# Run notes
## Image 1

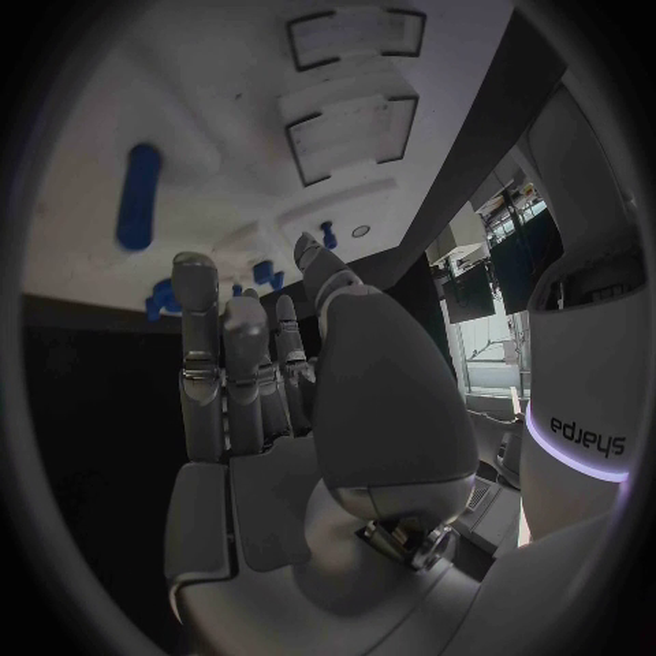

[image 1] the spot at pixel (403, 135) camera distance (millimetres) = 77
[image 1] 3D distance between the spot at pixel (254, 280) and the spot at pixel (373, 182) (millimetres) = 150
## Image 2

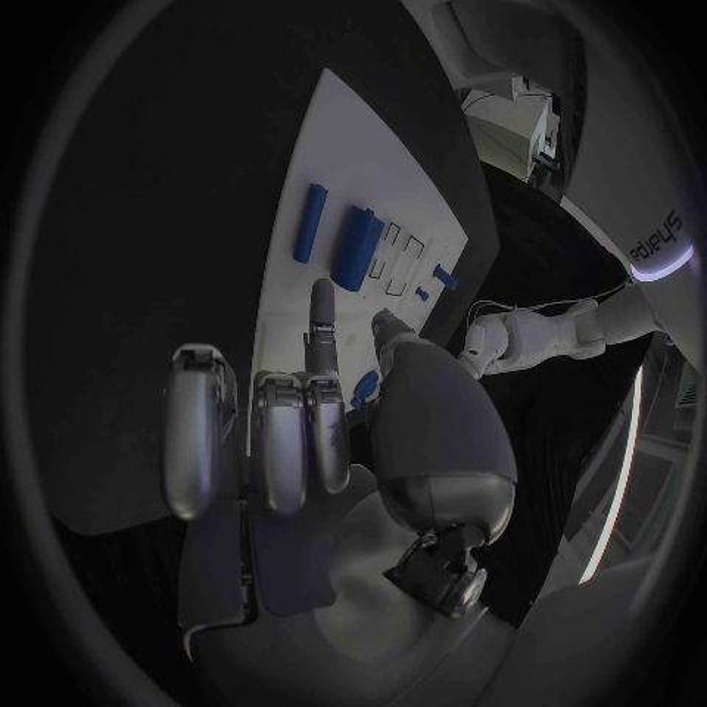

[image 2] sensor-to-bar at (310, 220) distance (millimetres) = 135
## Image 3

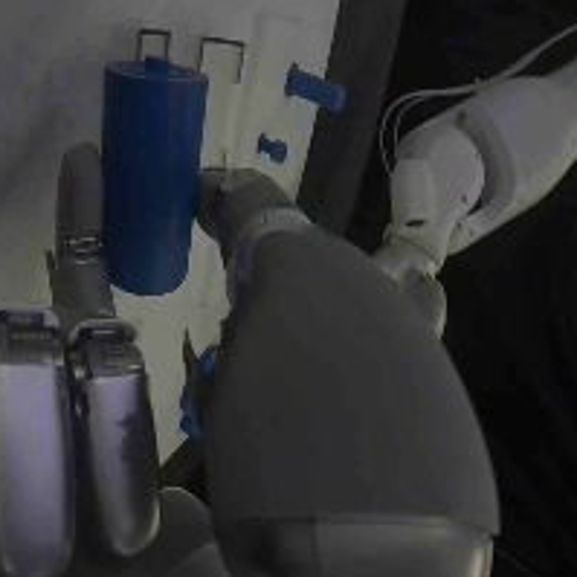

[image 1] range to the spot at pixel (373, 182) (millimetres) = 135
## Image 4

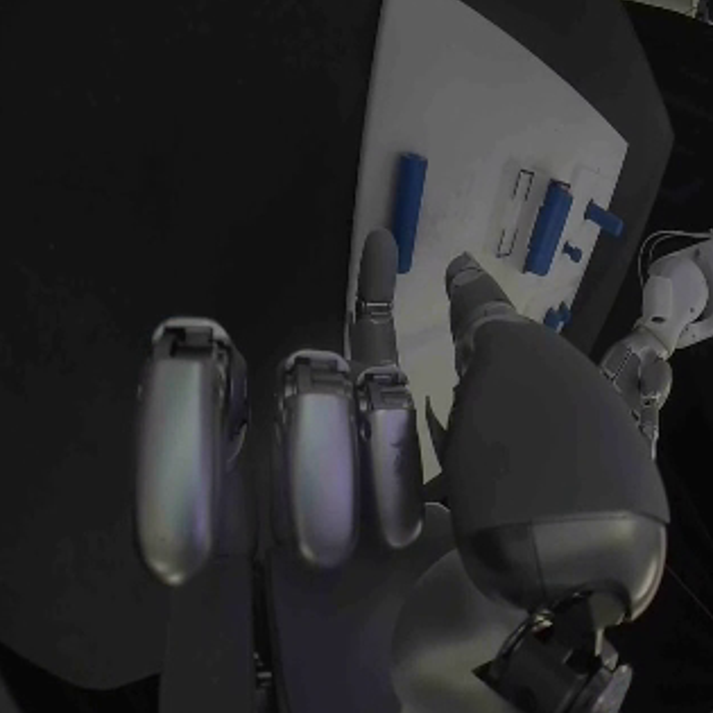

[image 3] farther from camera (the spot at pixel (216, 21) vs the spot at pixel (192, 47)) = spot at pixel (216, 21)
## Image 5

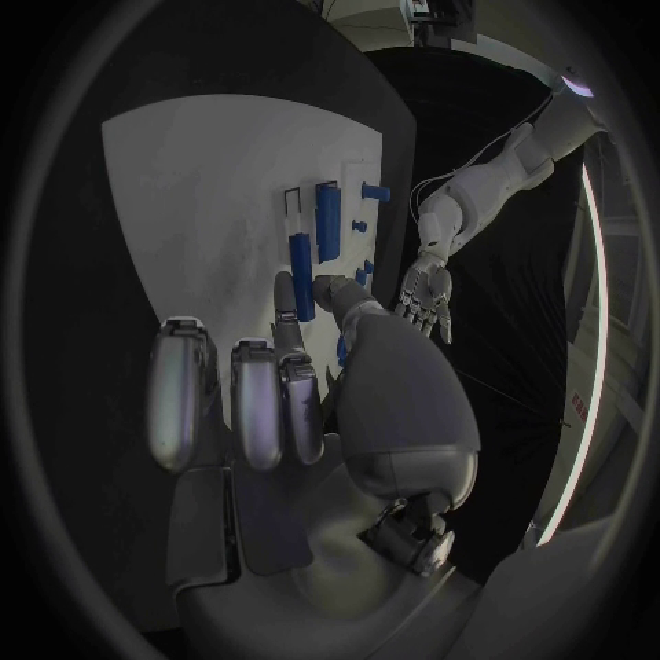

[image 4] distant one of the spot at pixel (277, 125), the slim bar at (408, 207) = slim bar at (408, 207)
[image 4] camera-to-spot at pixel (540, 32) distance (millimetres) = 130
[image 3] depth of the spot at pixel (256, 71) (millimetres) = 238
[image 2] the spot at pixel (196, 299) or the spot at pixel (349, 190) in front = spot at pixel (196, 299)
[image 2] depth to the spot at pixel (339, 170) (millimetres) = 137
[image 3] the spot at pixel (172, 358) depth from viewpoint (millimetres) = 276
